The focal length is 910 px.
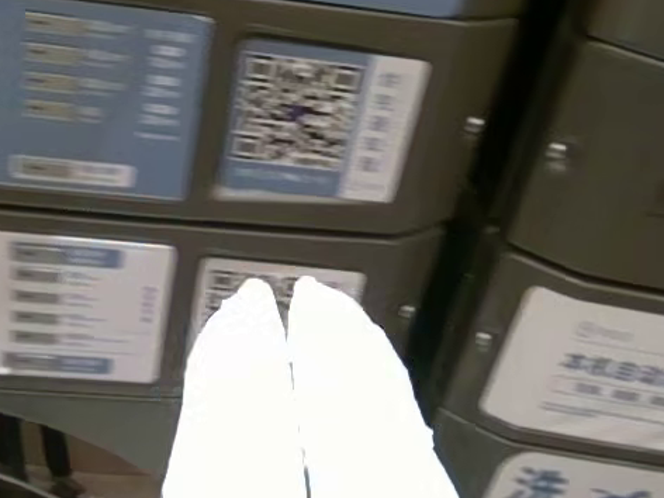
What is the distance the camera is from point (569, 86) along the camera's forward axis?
54.2 centimetres

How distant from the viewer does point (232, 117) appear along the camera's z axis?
50.1 centimetres

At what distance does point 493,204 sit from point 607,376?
0.14 metres

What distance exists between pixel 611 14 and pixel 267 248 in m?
0.22

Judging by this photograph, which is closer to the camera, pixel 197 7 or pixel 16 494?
pixel 197 7

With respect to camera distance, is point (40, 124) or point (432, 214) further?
point (432, 214)

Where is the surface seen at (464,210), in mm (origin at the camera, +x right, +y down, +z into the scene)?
(84, -23, 622)

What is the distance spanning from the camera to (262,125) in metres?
0.51

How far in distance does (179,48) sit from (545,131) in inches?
8.55

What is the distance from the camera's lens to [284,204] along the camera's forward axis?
21.09 inches

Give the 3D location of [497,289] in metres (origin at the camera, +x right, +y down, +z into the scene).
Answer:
(0.102, 0.027, 0.603)

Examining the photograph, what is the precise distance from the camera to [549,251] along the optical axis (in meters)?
0.58

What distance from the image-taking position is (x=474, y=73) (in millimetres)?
528

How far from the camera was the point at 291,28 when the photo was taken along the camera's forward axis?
0.48 metres

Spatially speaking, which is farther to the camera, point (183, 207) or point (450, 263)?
point (450, 263)

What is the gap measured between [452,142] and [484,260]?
94 mm

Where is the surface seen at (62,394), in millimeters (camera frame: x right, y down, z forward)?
(-174, 94, 576)

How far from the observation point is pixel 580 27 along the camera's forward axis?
20.91 inches

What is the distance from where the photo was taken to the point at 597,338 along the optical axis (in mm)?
601

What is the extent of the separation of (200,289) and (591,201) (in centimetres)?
23.1
